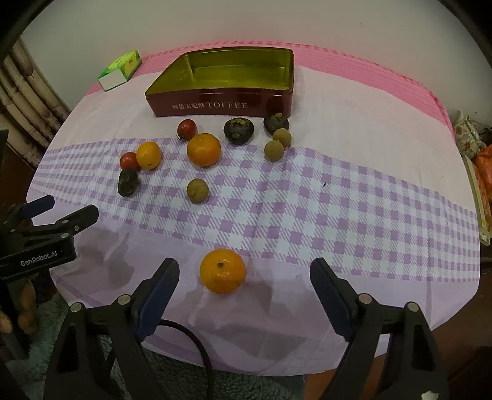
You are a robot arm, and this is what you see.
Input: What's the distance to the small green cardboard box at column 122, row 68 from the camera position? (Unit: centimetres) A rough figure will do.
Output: 34 cm from the camera.
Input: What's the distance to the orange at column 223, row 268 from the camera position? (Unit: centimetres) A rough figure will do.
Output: 15 cm from the camera.
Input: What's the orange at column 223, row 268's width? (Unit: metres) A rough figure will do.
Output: 0.04 m or so.
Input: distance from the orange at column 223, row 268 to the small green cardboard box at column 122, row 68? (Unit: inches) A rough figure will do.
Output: Around 23 in, point to point.
